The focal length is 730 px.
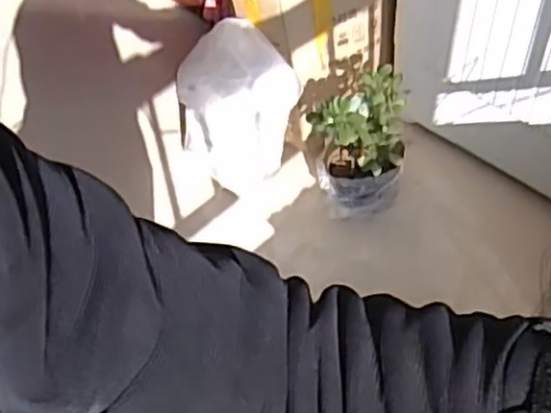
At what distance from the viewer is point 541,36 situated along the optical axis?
4.677 feet

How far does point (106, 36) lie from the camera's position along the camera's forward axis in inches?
88.43

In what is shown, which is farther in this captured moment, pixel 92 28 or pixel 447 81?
pixel 92 28

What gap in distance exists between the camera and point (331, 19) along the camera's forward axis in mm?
1634

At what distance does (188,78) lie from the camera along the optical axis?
63.04 inches

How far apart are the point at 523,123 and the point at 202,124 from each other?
0.709m

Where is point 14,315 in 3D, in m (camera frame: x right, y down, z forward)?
(-0.073, 0.031, 0.209)

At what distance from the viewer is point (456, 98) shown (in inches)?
66.89

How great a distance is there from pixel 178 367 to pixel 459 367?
0.328 feet

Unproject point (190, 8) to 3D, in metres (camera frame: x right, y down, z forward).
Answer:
(-0.243, -0.571, 2.114)

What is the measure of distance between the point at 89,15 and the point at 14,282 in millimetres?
2200

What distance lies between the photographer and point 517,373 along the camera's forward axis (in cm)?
25.0

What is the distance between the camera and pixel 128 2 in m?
2.235

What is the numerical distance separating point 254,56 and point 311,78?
0.677 feet

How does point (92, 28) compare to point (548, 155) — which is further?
point (92, 28)

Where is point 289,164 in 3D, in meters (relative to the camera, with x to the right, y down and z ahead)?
(0.037, -0.107, 1.877)

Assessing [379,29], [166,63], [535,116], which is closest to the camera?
[535,116]

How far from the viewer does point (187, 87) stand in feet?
5.204

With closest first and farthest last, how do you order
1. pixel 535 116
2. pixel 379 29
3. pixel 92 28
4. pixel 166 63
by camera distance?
pixel 535 116 < pixel 379 29 < pixel 166 63 < pixel 92 28

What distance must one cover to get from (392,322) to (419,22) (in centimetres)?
146.8

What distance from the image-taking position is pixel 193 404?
0.857 ft

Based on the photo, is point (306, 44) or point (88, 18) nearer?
point (306, 44)

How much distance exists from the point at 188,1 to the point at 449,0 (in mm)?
859
